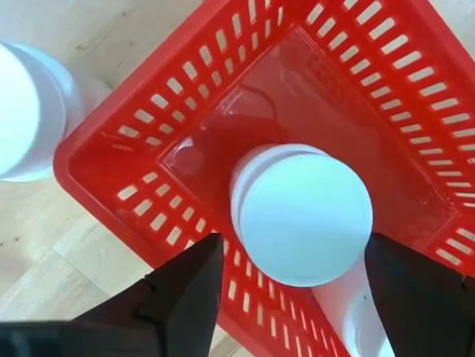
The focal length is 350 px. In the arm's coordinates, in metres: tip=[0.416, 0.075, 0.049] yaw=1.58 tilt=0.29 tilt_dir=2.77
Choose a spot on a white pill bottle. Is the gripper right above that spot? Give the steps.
White pill bottle: at (302, 216)
Where the gripper would land: (303, 253)
Error right in the image ≈ -0.003 m
Error up in the image ≈ 0.013 m
Image right, in the arm's axes = (cos(yaw), sin(yaw)) = (cos(1.58), sin(1.58)) = (-0.009, 1.000)
Image up, in the arm's axes = (-sin(yaw), cos(yaw)) = (-1.000, -0.009)
Move = error right × image right + error up × image up = -0.003 × (-0.009, 1.000) + 0.013 × (-1.000, -0.009) = (-0.013, -0.003) m
Target = tip + move = (0.416, 0.075) + (-0.013, -0.003) = (0.403, 0.072) m
Distance to move = √((-0.013)² + (-0.003)²) = 0.013 m
Lined up (within 0.02 m)? 0.013 < 0.02, so yes
